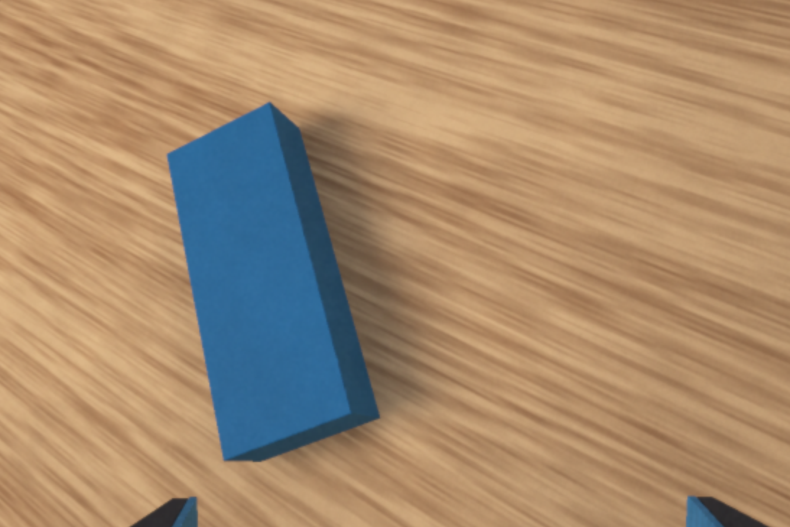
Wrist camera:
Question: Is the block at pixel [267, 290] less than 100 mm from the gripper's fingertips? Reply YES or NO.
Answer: NO

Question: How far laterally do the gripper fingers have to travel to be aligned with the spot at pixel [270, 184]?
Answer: Roughly 61 mm left.

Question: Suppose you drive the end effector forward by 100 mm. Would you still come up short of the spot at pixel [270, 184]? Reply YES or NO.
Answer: YES

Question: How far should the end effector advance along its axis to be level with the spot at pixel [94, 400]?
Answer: About 231 mm, forward only.

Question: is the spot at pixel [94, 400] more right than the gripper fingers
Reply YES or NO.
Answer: NO

